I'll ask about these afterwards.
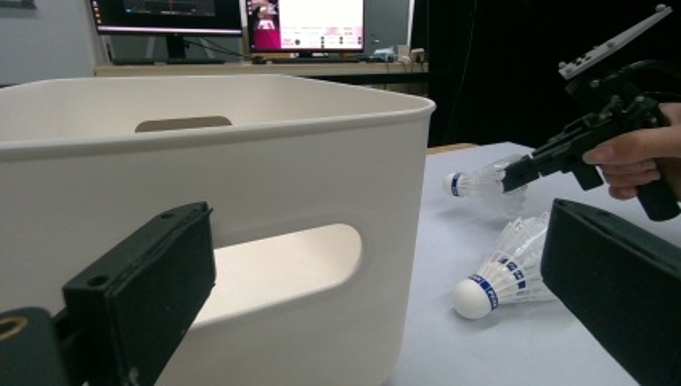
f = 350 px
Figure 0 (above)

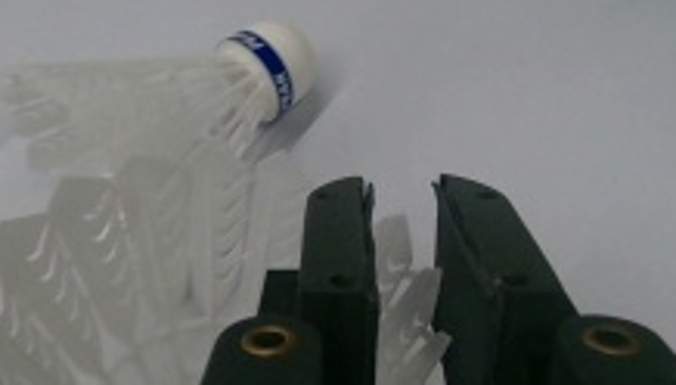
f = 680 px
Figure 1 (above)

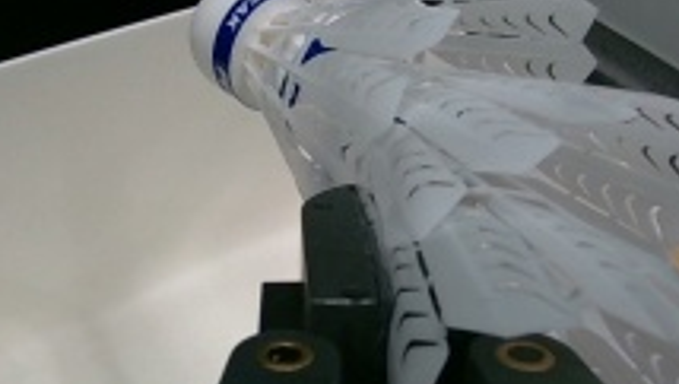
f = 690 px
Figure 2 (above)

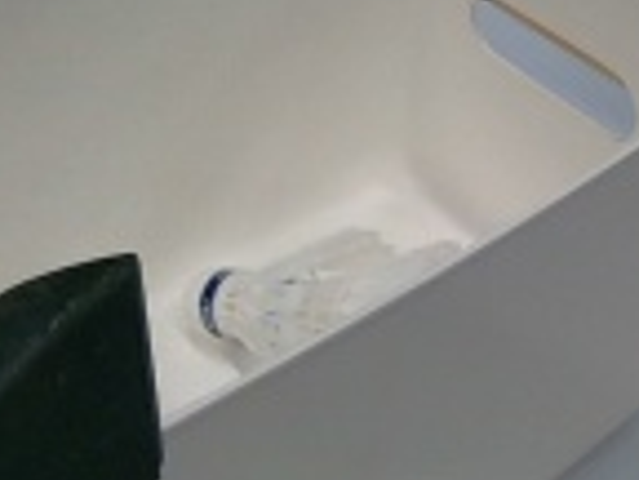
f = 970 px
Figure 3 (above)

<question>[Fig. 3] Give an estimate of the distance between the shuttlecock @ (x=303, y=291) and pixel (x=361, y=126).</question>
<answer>Around 9.7 cm.</answer>
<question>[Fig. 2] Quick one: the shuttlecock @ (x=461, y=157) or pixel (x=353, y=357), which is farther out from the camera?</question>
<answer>The shuttlecock @ (x=461, y=157), by depth.</answer>
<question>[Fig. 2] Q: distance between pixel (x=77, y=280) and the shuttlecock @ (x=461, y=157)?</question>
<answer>I'd say 25.4 cm.</answer>
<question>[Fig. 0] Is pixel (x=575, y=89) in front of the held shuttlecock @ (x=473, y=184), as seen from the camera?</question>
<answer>Yes.</answer>
